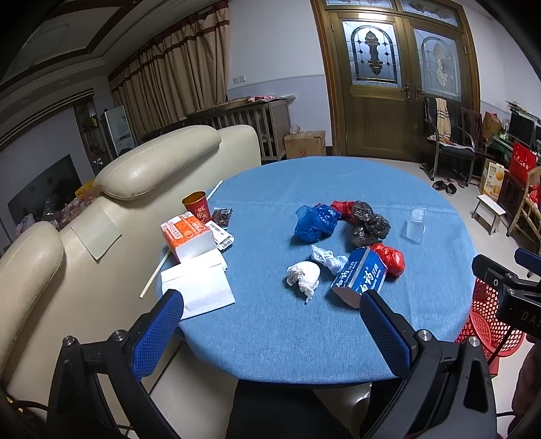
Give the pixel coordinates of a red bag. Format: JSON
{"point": [390, 257]}
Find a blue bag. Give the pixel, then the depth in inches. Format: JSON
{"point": [316, 221], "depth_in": 16.2}
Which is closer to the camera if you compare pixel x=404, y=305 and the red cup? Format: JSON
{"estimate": "pixel x=404, y=305"}
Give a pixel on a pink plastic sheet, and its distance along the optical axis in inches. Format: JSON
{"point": null, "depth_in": null}
